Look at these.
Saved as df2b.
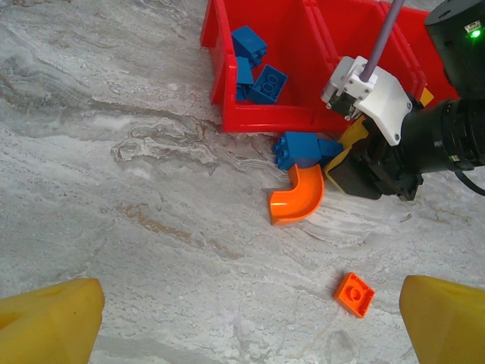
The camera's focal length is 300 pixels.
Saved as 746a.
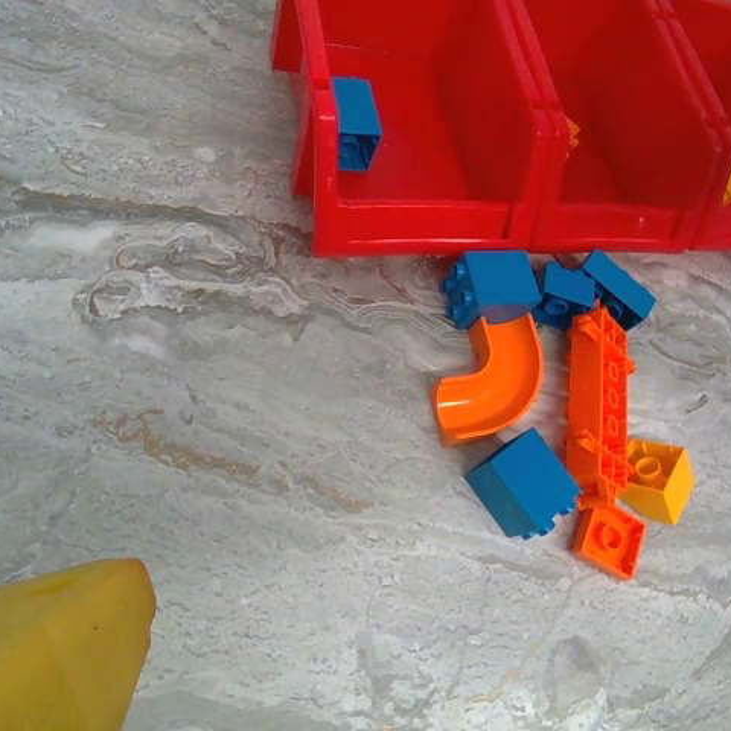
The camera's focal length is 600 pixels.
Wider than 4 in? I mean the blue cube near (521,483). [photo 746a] Nope.
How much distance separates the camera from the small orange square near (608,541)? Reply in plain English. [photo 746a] 12.2 in or so.
